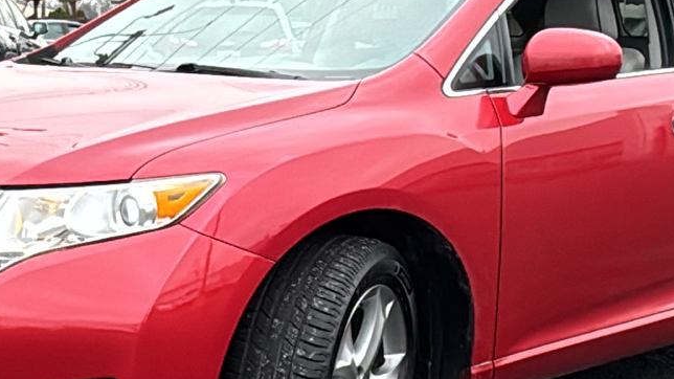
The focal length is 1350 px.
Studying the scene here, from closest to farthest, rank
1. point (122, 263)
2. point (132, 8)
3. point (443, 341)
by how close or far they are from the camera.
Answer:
1. point (122, 263)
2. point (443, 341)
3. point (132, 8)

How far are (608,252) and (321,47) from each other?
1023 mm

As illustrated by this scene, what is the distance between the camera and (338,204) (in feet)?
10.2

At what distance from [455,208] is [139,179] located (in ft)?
2.97

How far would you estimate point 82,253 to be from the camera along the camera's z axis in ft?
9.24

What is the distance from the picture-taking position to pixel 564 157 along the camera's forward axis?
3.75 m

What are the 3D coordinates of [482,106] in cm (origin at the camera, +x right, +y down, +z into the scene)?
(38, -22, 360)

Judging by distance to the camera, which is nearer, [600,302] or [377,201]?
[377,201]

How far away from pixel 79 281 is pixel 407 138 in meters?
0.95

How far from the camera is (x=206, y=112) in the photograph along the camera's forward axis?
10.4ft

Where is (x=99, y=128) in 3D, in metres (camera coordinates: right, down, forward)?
(-0.54, -0.14, 3.07)

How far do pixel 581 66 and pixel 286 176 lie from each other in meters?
0.97

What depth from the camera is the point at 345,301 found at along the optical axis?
10.1ft

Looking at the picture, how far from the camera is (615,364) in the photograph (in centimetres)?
511

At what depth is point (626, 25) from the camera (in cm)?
436

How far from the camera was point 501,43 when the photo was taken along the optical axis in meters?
3.80

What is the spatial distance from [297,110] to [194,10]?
126 centimetres

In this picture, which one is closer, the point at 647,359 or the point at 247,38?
the point at 247,38

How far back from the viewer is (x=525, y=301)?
3.69m

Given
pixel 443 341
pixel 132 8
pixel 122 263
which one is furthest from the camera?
pixel 132 8

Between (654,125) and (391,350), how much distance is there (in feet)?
3.97

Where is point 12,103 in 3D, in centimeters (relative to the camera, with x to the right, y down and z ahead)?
(-83, -22, 342)

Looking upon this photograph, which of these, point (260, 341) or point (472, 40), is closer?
point (260, 341)
